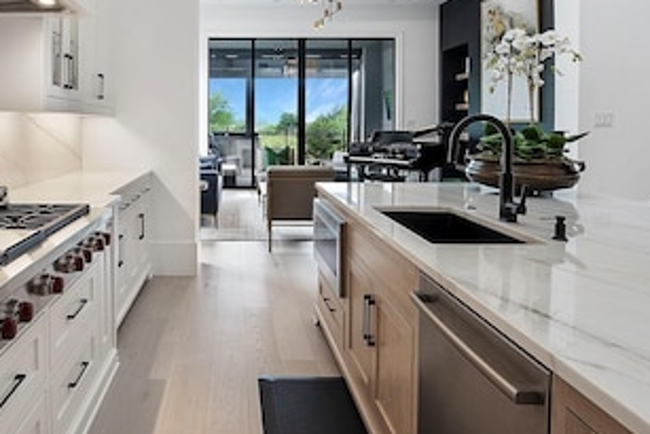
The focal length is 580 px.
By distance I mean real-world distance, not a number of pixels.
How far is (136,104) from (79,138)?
0.51m

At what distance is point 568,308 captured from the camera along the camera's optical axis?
121 cm

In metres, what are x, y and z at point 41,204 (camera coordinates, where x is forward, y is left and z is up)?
(2.23, 1.18, 0.05)

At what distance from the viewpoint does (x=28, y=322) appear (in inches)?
55.6

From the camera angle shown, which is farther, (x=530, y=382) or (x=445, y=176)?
(x=445, y=176)

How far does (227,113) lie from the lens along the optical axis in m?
9.88

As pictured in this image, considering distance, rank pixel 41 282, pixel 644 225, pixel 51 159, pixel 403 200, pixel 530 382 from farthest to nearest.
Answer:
pixel 51 159, pixel 403 200, pixel 644 225, pixel 41 282, pixel 530 382

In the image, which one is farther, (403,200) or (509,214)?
(403,200)

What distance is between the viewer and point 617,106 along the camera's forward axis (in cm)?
499

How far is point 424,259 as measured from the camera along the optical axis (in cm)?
158

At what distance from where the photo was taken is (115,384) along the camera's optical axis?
2.67 meters

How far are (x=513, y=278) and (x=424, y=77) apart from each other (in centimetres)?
872

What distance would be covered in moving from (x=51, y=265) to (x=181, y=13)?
316 centimetres

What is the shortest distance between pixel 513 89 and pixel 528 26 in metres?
0.79

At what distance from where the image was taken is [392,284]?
1942 mm

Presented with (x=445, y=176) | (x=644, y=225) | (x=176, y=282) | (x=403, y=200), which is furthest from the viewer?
(x=445, y=176)

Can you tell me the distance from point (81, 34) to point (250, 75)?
6.91 m

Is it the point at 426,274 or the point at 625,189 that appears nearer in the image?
the point at 426,274

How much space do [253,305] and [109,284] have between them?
145 cm

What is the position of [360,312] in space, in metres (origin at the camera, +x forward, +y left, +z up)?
(2.47, -0.12, -0.37)

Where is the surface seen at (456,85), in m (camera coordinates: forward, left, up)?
(9.30, -1.97, 2.10)

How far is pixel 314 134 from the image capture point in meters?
10.2

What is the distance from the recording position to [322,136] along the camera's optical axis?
33.7ft
